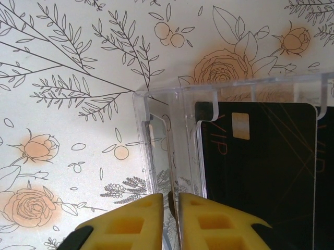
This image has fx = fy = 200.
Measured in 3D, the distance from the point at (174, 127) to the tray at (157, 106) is 17 millimetres.
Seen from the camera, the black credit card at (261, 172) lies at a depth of 80 millimetres.
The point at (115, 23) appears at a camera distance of 113 millimetres.
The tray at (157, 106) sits 125 millimetres from the camera.
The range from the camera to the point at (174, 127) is 123 millimetres.
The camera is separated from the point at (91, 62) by 115 millimetres.
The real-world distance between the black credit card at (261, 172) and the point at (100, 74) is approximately 97 millimetres.
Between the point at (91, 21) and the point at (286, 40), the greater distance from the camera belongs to the point at (286, 40).
